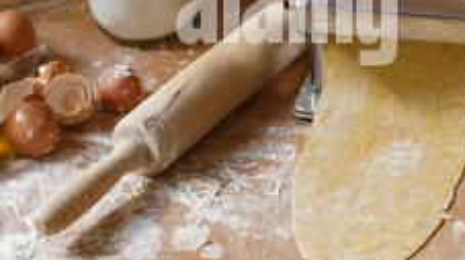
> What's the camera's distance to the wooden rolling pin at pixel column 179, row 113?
59.6 in.
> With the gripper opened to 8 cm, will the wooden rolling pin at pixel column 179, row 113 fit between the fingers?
Yep.
